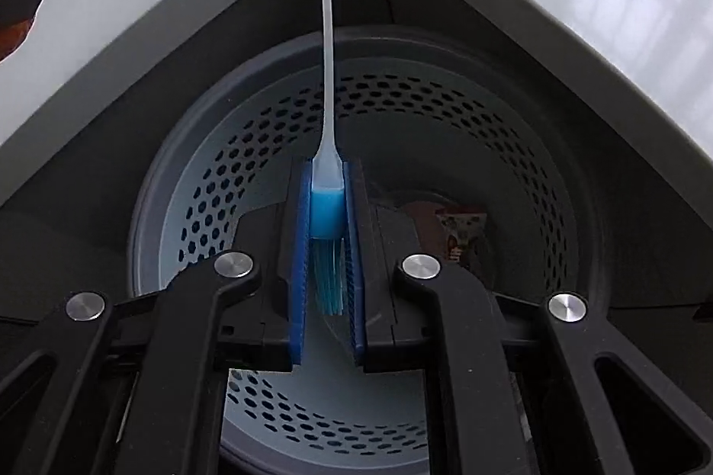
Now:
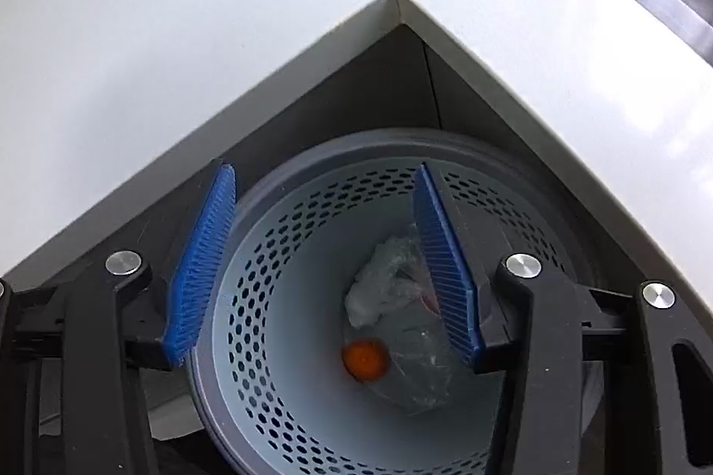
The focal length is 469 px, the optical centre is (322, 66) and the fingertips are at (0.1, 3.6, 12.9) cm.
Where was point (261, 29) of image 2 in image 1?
out of view
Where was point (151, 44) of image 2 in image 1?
out of view
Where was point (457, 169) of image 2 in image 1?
[419, 69]
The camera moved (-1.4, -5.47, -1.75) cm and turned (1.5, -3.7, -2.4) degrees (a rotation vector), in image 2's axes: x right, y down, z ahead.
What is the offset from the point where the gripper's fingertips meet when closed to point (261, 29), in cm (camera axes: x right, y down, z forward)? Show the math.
In image 1: out of view, so can't triangulate
Estimated depth ≈ 28.0 cm
Right of the camera = (x - centre x) * depth / focal length = (261 - 322) * 28.0 / 469 = -3.6 cm
Down from the camera = (y - centre y) * depth / focal length = (29 - 66) * 28.0 / 469 = -2.2 cm
From the fingertips = (right, down, depth) - fingertips = (-3.6, -2.2, 28.0) - (0.1, 3.6, 12.9) = (-3.7, -5.8, 15.1) cm
Between the fingers? no
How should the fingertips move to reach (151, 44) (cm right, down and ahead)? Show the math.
In image 1: out of view, so can't triangulate
Estimated depth ≈ 30.4 cm
Right of the camera ≈ -11.7 cm
Down from the camera ≈ -1.5 cm
From the fingertips = (right, down, depth) - fingertips = (-11.7, -1.5, 30.4) - (0.1, 3.6, 12.9) = (-11.8, -5.1, 17.5) cm
Between the fingers? no
